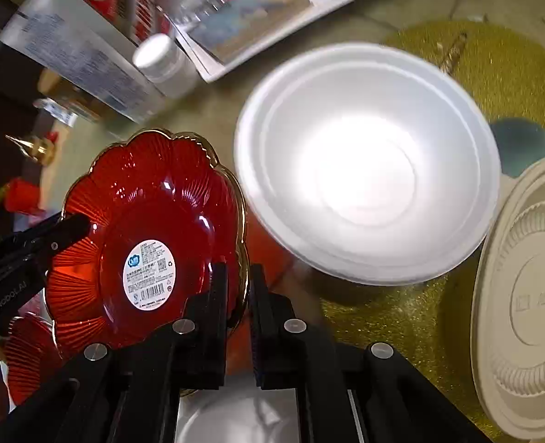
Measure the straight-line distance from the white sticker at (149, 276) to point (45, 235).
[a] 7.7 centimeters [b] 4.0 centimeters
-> [a] 7.7 centimeters
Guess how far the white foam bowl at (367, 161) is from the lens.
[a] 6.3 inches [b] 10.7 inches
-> [a] 6.3 inches
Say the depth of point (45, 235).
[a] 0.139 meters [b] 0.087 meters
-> [a] 0.139 meters
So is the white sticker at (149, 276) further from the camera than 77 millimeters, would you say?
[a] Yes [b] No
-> [a] Yes
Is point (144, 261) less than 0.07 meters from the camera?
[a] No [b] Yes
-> [a] No
